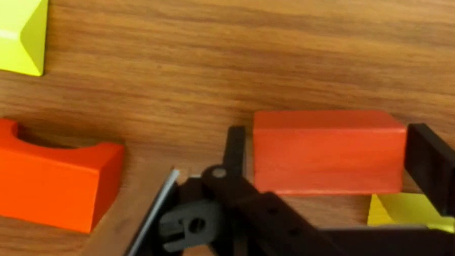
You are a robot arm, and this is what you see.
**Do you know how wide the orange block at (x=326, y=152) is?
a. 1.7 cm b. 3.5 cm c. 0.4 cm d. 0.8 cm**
b

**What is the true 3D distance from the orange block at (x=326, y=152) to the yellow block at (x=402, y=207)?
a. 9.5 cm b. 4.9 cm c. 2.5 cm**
b

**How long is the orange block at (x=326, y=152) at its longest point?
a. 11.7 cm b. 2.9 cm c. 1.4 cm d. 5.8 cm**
d

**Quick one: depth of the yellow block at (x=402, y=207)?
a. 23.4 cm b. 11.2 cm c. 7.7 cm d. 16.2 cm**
d

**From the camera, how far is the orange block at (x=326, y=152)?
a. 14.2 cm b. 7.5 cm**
a

